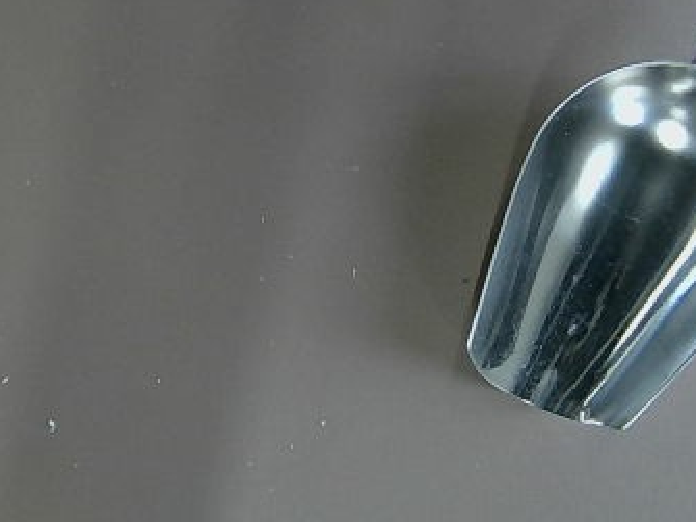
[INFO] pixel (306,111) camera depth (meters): 0.388
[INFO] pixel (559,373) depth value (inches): 15.0
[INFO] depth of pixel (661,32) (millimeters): 380
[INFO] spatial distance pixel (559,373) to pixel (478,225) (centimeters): 6.6
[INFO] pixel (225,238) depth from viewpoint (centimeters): 39.5
